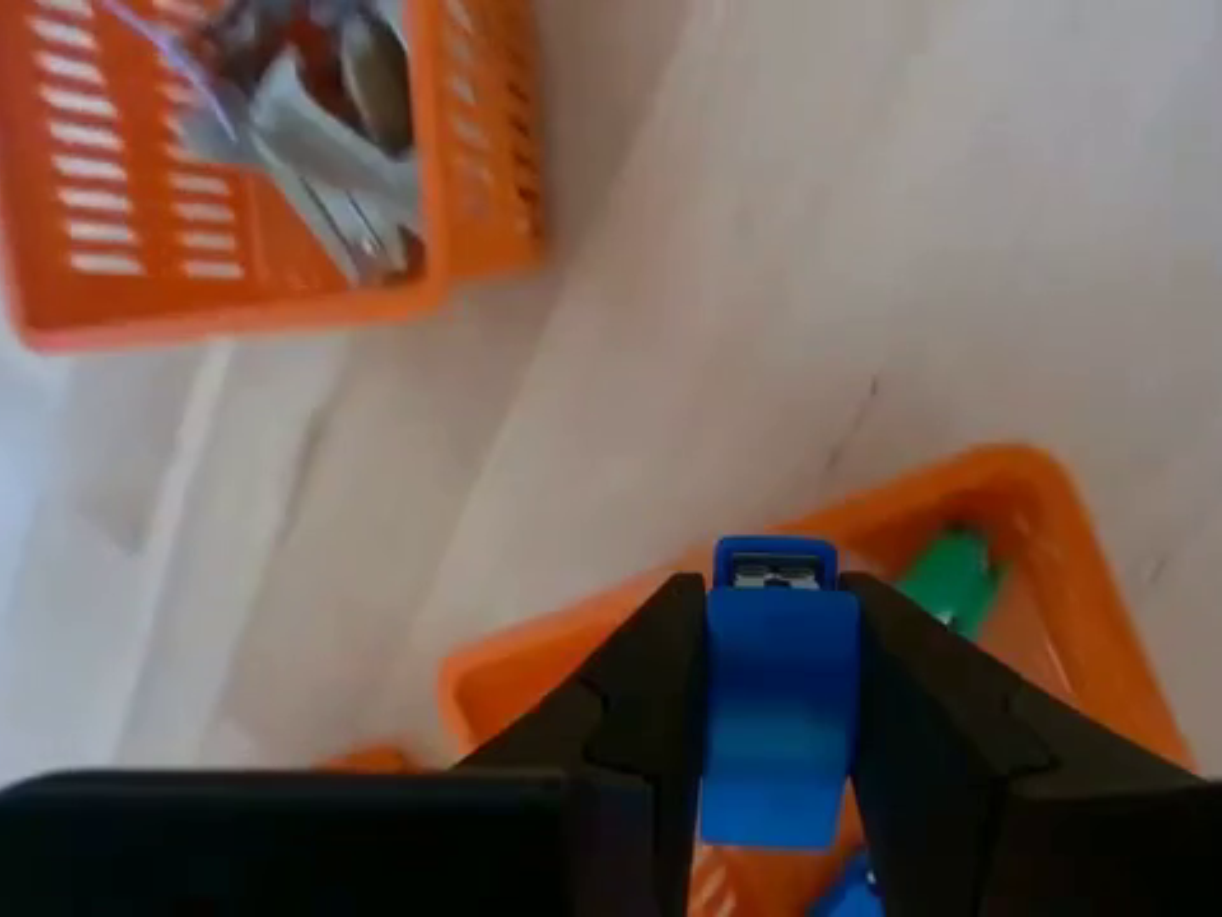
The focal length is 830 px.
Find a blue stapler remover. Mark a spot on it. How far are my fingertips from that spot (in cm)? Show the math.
Where the fingertips would meet: at (765, 611), depth ≈ 11.0 cm
Blue stapler remover: at (775, 689), depth ≈ 8.5 cm
Ahead = object depth - fingertip depth = 8.5 - 11.0 = -2.5 cm
Right of the fingertips ≈ -0.1 cm
Down from the fingertips ≈ 0.4 cm
Distance = sqrt(ahead^2 + right^2 + down^2) = sqrt((-2.5)^2 + (-0.1)^2 + 0.4^2) = 2.5 cm
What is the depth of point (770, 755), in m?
0.085
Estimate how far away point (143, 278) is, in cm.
19.3
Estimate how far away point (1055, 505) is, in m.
0.158
